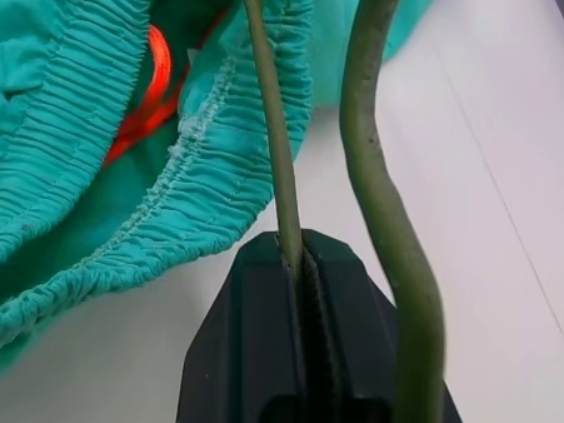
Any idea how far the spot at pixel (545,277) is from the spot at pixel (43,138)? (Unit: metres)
Approx. 0.293 m.
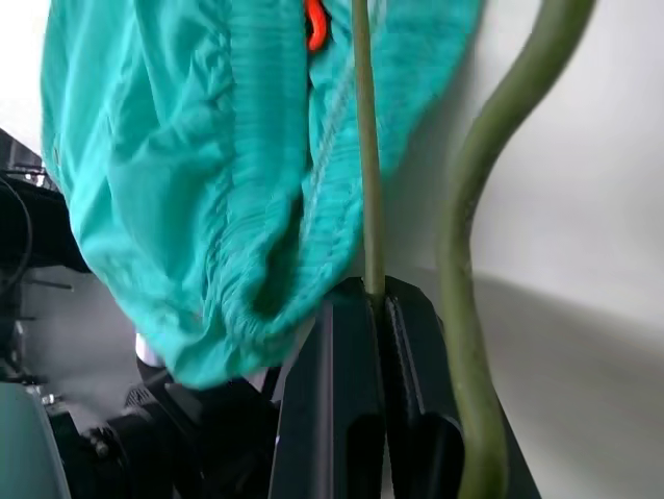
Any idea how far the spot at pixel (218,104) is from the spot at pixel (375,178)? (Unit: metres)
Approx. 0.064 m.
